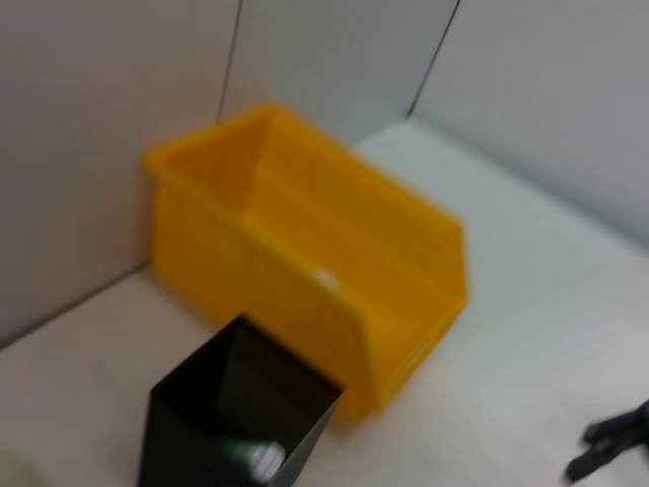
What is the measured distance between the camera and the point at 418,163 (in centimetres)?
73.9

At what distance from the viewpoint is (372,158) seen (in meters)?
0.726

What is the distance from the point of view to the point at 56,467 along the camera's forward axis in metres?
0.368

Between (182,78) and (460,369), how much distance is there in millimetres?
314

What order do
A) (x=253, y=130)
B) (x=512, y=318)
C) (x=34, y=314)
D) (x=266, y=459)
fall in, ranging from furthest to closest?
(x=512, y=318) → (x=253, y=130) → (x=34, y=314) → (x=266, y=459)

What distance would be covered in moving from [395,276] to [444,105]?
389 millimetres

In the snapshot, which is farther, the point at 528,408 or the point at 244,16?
the point at 528,408

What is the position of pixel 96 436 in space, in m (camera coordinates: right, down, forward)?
(-0.137, 0.119, 0.388)

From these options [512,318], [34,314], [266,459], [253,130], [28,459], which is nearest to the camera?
[266,459]

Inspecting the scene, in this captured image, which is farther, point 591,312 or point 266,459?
point 591,312

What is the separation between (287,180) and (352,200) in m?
0.064

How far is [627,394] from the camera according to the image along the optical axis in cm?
54.1

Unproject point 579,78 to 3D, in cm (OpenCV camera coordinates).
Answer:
(29.8, -19.1, 71.1)

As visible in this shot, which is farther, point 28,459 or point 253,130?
point 253,130

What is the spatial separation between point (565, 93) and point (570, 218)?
0.146 meters

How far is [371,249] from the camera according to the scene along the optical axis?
0.502 m

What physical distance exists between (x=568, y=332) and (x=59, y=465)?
0.443 m

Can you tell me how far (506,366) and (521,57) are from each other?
15.38 inches

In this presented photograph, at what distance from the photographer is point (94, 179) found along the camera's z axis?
1.285ft

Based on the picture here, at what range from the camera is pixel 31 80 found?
0.309 meters

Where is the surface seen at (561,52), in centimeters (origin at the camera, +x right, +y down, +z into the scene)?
(27.6, -22.0, 70.7)

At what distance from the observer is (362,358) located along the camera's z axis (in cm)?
37.9

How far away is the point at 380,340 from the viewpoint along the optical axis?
498 mm
